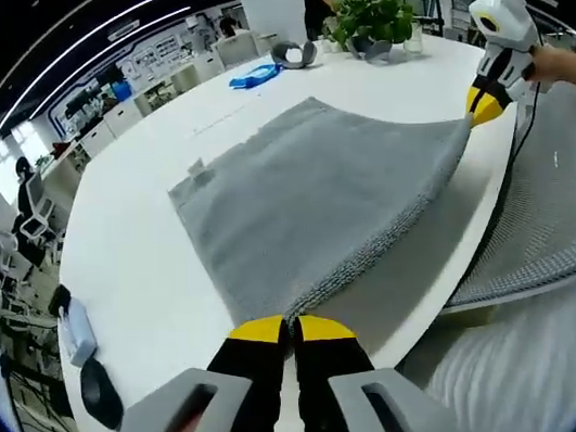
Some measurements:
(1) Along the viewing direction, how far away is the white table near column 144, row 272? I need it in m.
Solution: That's 0.266m.
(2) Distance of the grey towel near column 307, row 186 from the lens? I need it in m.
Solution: It's about 0.276m away.
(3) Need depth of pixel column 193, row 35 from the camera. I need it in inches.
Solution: About 97.1in.
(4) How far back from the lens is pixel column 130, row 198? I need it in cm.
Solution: Around 40.2cm.
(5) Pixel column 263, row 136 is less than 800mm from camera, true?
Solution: yes
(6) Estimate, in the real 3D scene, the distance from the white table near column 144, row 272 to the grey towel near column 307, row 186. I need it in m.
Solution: That's roughly 0.249m.
